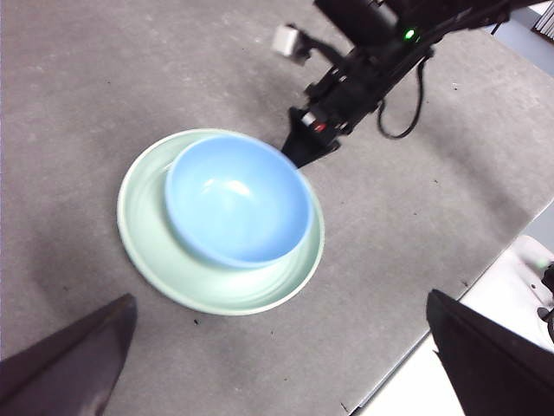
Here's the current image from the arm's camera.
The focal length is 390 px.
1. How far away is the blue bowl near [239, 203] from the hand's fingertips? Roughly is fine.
12 inches
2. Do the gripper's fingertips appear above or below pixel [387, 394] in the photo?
above
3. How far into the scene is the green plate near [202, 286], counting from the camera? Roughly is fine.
15 inches
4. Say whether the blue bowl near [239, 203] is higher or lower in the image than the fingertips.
higher
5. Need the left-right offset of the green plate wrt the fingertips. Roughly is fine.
left 3 inches
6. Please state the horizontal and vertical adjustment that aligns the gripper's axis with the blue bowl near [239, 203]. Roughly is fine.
left 2 inches; down 3 inches
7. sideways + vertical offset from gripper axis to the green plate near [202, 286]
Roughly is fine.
left 3 inches; down 5 inches
